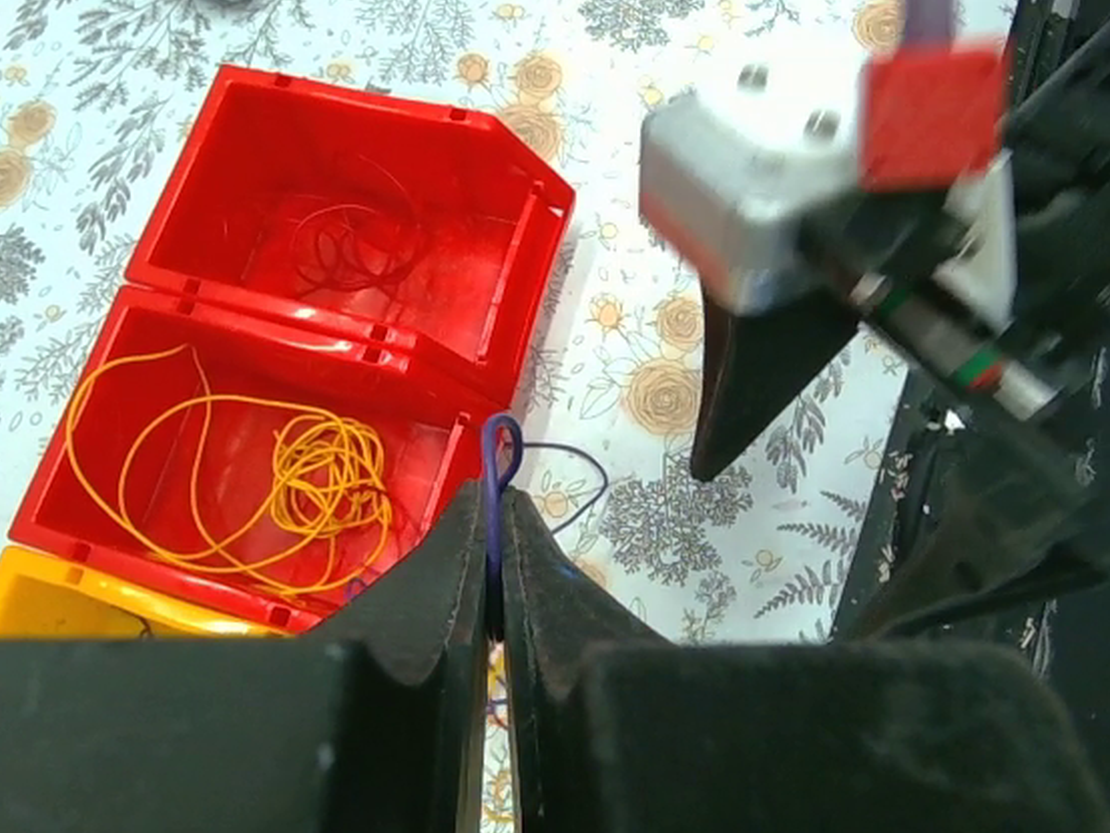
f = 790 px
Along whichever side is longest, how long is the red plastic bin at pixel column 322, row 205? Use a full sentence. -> A ruler laid along the red plastic bin at pixel column 322, row 205 would read about 18.1 cm.
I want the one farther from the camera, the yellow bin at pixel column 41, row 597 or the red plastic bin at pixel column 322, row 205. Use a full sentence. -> Of the two, the yellow bin at pixel column 41, row 597 and the red plastic bin at pixel column 322, row 205, the farther is the red plastic bin.
